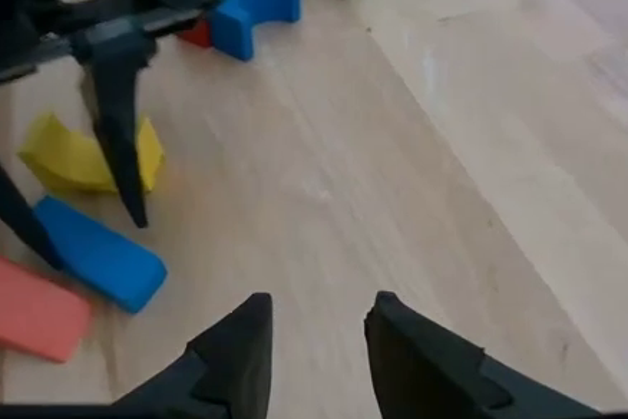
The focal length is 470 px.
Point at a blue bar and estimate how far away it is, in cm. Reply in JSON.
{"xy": [101, 256], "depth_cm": 20.8}
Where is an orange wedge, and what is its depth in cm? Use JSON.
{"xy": [7, 302], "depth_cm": 18.7}
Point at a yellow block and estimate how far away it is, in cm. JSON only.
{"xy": [78, 155], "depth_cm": 24.6}
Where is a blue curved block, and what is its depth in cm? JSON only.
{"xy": [254, 9], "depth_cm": 30.8}
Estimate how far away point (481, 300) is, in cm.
20.0
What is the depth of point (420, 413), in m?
0.076
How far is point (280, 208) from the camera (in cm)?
23.4
